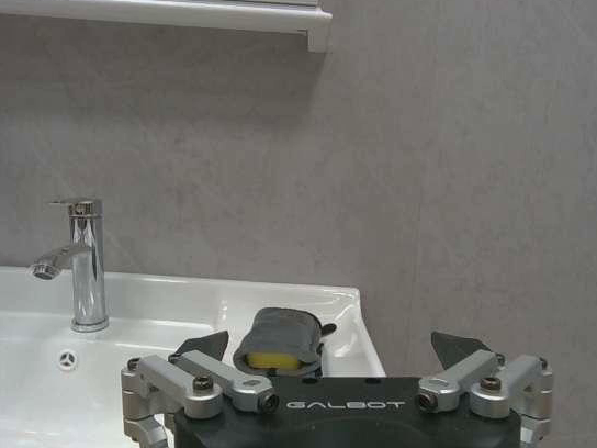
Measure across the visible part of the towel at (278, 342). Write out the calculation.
Actual span ≈ 9.8 cm
Edge pixels: (248, 332), (321, 356)
Span in the image = √((321 - 248)² + (356 - 332)²) = 77 px
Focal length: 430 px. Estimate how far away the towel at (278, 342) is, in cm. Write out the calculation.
Depth = focal length × actual span / span in the image = 430 × 9.8 / 77 = 54.7 cm
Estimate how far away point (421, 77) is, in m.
0.66
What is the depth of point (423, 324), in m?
0.71
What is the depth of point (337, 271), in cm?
69.8
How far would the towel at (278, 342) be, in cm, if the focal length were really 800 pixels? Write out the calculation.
Depth = focal length × actual span / span in the image = 800 × 9.8 / 77 = 101.8 cm
